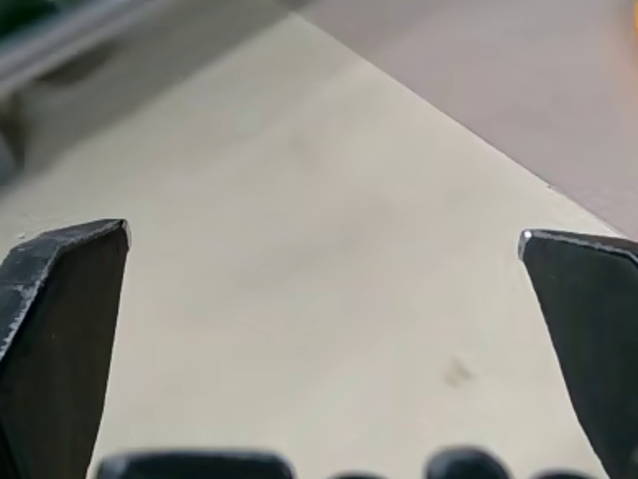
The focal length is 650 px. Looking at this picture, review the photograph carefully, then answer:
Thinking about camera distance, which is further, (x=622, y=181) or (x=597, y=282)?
(x=622, y=181)

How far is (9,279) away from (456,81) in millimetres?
361

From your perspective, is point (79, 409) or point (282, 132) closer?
point (79, 409)

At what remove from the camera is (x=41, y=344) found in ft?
0.218

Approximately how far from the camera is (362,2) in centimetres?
46.3

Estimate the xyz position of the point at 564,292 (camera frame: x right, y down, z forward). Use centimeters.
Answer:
(3.5, 0.8, 9.6)

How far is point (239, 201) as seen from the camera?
34.6cm

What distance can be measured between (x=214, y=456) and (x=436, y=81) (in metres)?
0.373

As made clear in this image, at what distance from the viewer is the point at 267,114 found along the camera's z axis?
15.50 inches

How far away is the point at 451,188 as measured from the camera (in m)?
0.337

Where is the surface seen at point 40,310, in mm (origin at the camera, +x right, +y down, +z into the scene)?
(-29, 7, 67)

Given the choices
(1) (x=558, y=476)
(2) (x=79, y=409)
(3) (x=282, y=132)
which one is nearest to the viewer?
(1) (x=558, y=476)

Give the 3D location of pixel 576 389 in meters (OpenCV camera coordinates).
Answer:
(0.036, 0.021, 0.093)

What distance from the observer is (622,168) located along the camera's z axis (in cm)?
33.2

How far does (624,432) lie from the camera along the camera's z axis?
8.1 cm

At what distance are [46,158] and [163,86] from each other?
91 millimetres

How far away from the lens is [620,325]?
0.268ft

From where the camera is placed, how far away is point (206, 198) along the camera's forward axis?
0.350 m

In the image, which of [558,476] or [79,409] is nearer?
[558,476]

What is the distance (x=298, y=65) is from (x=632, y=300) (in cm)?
37.0

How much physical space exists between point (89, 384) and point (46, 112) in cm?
37.9

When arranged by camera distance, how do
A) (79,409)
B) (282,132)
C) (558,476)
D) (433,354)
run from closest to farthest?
(558,476), (79,409), (433,354), (282,132)

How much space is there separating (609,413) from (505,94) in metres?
0.325
